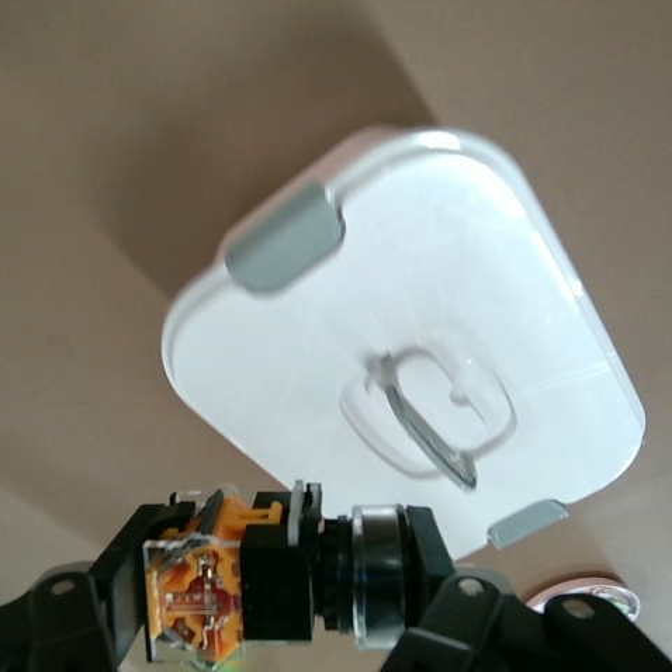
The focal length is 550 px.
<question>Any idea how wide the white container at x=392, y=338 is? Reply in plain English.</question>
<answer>The width of the white container at x=392, y=338 is 237 millimeters.</answer>
